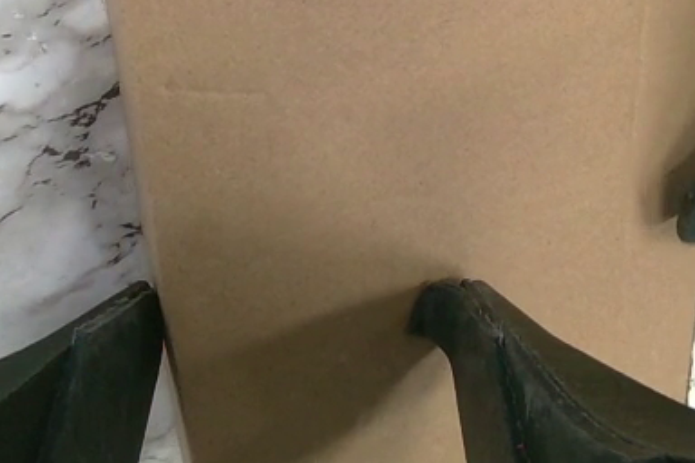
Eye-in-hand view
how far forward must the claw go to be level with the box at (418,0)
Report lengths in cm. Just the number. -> 2.7
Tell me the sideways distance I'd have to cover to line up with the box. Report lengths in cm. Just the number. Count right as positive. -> 2.1
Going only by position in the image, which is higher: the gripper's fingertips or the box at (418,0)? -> the box at (418,0)
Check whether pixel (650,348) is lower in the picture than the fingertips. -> yes
